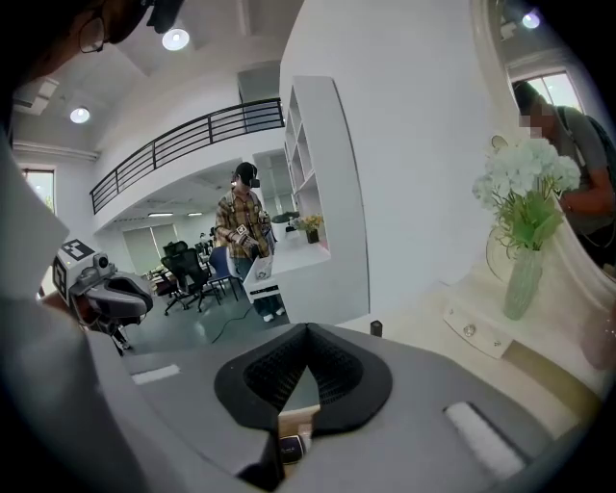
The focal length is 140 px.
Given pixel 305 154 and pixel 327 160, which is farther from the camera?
pixel 305 154

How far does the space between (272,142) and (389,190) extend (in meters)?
2.75

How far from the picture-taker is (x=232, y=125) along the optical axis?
2.24 metres

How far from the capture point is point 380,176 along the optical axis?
585 millimetres

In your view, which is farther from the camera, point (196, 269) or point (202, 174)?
point (202, 174)

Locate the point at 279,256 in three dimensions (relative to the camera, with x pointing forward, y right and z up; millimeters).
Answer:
(1135, -231, -52)

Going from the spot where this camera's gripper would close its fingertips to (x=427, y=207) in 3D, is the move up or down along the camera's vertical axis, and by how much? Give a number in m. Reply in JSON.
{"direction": "up", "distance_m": 0.194}

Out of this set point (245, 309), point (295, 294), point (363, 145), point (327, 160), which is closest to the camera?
point (363, 145)

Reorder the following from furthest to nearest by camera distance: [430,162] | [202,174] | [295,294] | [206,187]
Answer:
[206,187] → [202,174] → [295,294] → [430,162]

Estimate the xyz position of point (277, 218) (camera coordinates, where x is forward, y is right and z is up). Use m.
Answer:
(2.131, -0.469, 0.482)

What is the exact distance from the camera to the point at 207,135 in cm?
216.7

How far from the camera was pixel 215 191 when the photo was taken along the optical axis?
367.4 centimetres

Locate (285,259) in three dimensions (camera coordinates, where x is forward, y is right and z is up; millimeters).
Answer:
(1034, -168, -68)

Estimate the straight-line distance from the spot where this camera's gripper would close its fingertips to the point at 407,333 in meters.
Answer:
0.33

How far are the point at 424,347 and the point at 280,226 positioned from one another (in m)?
2.05

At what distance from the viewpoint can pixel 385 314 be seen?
35.7 cm

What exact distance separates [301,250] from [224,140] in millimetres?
2877

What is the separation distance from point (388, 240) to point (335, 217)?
31.1 cm

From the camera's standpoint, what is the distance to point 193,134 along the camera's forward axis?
208.8 centimetres

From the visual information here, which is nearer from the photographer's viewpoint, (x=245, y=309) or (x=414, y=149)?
(x=414, y=149)

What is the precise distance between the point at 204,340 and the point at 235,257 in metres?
1.05

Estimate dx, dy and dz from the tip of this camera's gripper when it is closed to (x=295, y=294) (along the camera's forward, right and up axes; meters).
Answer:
(0.765, -0.078, -0.219)

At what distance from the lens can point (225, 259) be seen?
2.19 m

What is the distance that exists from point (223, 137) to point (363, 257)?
11.239 feet

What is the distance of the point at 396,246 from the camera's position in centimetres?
61.3

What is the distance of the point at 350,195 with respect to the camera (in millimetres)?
788

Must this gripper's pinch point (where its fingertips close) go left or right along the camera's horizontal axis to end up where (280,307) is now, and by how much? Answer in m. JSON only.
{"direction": "left", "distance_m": 0.332}
